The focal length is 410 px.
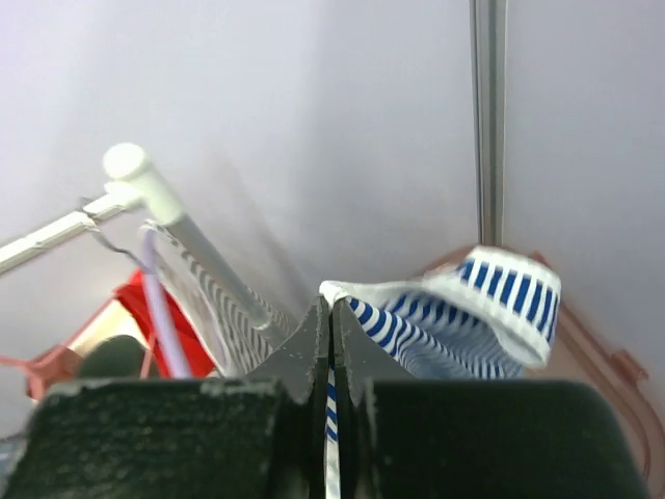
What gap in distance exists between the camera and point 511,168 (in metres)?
0.578

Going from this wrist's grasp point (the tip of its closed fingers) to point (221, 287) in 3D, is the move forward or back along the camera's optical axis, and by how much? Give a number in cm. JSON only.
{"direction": "forward", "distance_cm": 23.4}

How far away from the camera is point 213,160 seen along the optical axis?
0.536 m

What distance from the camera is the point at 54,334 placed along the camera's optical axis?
68.8 centimetres

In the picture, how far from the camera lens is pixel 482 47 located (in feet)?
1.599

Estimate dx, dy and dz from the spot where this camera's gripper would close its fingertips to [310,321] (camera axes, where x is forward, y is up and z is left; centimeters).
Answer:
(-3.4, 0.0, 0.6)

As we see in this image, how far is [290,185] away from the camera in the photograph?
587 mm

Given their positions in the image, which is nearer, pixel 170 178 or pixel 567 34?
pixel 567 34

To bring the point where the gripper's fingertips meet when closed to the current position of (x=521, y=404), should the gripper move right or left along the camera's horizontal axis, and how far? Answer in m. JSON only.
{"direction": "right", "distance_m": 0.017}

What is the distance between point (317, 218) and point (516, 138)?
0.996 feet

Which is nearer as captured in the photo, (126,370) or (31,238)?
(31,238)

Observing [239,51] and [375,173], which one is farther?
[375,173]

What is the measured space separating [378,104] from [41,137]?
40.9cm

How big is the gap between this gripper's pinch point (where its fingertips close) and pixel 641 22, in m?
0.340

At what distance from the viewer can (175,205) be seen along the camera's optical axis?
31.9 centimetres

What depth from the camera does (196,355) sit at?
477 millimetres

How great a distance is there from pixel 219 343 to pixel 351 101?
33.7 cm

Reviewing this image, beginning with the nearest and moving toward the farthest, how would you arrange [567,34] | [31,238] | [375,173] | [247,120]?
[31,238], [567,34], [247,120], [375,173]

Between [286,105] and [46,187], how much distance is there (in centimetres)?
32.1

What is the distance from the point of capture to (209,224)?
60.0cm

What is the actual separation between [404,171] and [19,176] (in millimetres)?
506

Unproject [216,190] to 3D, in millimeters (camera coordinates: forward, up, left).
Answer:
(566, 88, 167)

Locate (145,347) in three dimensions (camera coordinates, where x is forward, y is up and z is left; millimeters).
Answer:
(506, -117, 239)

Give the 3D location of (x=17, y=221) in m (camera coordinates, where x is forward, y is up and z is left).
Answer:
(0.534, 0.043, 0.425)

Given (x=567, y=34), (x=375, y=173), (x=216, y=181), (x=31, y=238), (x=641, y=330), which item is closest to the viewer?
(x=31, y=238)

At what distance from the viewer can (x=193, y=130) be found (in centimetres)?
50.3

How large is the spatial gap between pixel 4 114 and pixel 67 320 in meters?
0.361
